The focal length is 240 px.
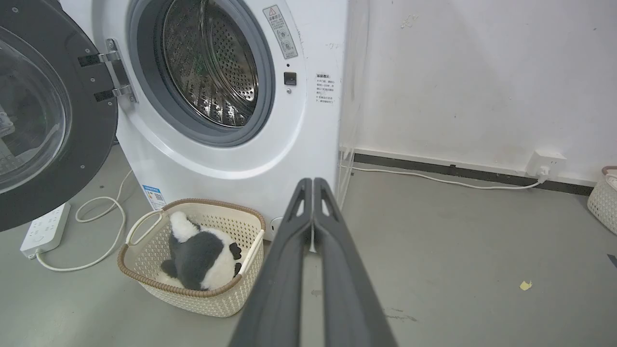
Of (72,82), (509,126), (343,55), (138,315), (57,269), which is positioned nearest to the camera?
(343,55)

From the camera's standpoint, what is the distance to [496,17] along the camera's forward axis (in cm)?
66.3

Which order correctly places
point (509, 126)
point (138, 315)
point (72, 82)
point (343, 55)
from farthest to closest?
point (509, 126), point (138, 315), point (72, 82), point (343, 55)

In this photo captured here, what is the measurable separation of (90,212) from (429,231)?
1182mm

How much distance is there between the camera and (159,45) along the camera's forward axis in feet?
1.759

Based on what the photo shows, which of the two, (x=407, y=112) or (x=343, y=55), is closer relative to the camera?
(x=343, y=55)

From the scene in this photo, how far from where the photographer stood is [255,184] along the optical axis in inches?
22.36

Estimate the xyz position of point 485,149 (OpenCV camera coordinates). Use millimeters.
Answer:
(673, -83, 871)

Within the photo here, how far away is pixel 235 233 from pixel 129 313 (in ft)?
0.995

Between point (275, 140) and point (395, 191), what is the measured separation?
1.948 feet

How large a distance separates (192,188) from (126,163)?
0.722 metres

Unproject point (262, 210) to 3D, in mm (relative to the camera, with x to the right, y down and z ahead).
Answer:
(-111, 101, 611)

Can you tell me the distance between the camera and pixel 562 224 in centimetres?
73.9

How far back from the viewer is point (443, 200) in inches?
33.64

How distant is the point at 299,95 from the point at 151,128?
419 mm

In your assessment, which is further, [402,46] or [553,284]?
[402,46]

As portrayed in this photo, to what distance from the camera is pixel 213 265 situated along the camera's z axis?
20.92 inches

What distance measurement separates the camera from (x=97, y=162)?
1.744 ft

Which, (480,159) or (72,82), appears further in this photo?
(480,159)

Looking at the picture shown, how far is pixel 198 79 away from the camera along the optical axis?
555 millimetres

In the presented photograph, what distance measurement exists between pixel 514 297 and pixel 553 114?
24.51 inches

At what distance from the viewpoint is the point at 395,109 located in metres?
0.888

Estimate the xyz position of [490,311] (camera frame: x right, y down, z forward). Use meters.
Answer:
(0.439, 0.333, 0.538)
